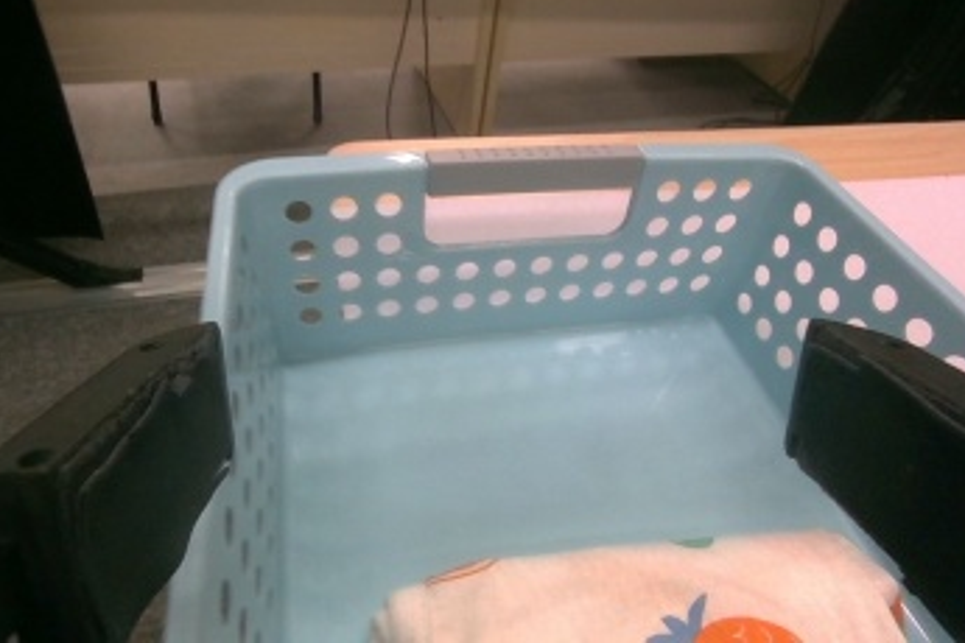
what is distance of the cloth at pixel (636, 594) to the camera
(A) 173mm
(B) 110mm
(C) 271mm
(A)

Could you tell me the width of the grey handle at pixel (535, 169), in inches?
0.6in

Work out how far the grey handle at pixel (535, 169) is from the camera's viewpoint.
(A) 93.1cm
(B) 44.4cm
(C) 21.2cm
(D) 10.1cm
(C)

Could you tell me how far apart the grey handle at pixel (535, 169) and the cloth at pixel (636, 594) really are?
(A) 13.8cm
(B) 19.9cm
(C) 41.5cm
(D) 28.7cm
(A)

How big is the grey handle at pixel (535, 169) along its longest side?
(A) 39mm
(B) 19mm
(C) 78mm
(C)

